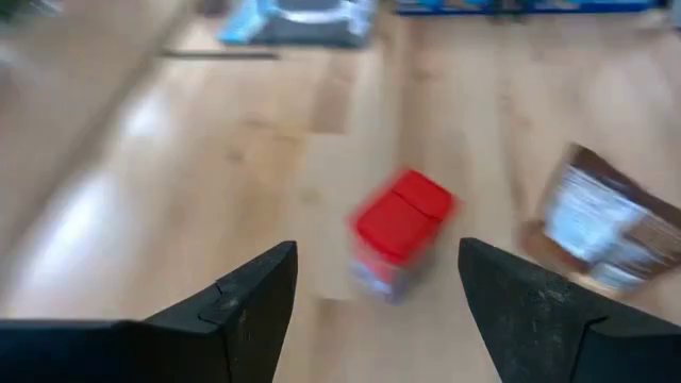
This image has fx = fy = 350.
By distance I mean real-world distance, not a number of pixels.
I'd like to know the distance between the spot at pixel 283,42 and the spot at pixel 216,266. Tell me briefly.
Estimated: 337 millimeters.
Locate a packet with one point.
596,230
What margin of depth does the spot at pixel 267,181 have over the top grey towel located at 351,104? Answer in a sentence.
This photo doesn't show any top grey towel.
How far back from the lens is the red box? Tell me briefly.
Depth: 215 millimeters.
